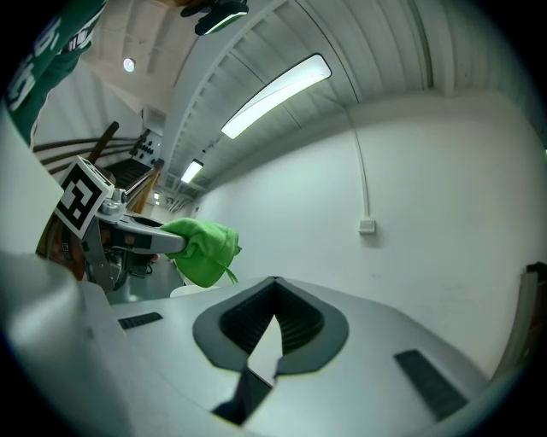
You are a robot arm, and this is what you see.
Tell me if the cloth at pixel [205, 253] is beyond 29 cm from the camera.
No.
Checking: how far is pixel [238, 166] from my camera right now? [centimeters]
204.0
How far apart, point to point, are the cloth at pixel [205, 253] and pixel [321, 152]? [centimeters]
111.8
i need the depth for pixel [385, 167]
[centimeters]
61.9
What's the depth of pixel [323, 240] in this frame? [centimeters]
75.2
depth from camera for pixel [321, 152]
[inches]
38.8
